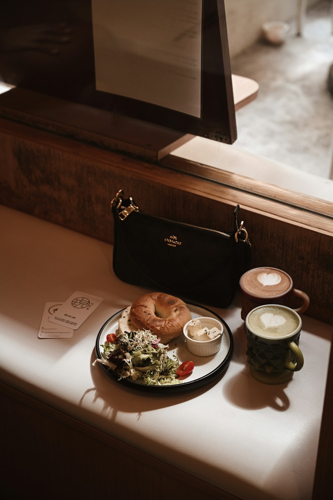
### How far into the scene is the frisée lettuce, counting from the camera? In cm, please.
120

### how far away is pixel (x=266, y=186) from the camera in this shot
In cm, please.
138

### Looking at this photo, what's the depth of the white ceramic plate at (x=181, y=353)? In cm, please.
128

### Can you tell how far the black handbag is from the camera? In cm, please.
135

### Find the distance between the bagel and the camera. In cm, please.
132

